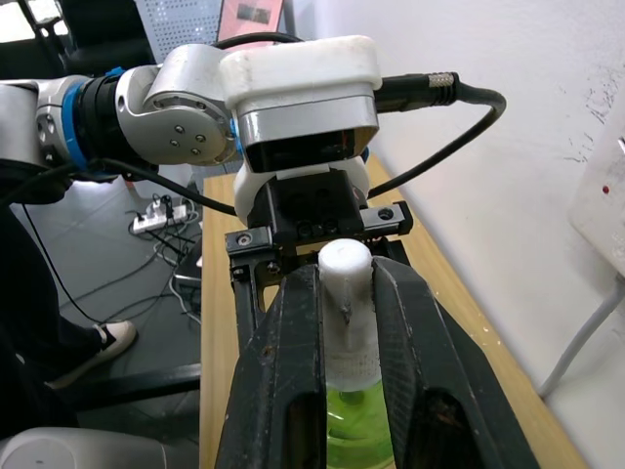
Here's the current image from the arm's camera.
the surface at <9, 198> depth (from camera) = 242 mm
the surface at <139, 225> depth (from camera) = 1453 mm
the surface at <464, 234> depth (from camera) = 453 mm
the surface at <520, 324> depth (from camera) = 369 mm
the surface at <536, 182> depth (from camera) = 308 mm
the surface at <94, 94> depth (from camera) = 225 mm
